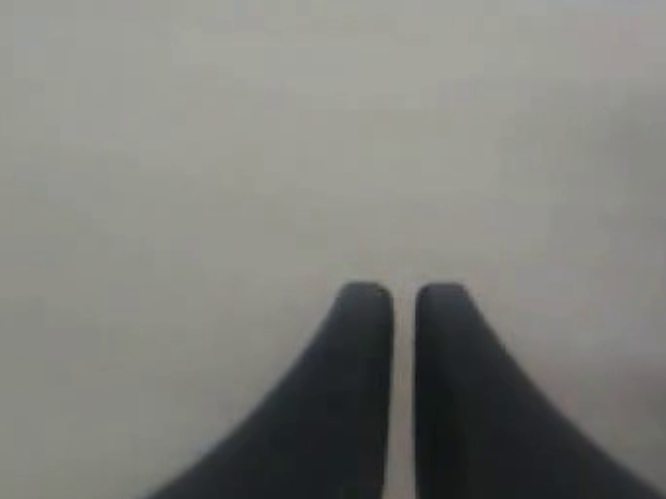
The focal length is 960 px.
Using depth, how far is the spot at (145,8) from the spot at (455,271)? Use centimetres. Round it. 31
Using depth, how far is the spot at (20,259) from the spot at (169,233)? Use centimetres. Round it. 6
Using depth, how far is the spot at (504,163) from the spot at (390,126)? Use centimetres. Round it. 7
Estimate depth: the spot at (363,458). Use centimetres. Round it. 8
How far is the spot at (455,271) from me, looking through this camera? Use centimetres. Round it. 42
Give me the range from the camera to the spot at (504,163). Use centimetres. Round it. 49
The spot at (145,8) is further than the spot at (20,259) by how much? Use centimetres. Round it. 19
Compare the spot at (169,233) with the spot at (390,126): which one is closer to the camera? spot at (169,233)
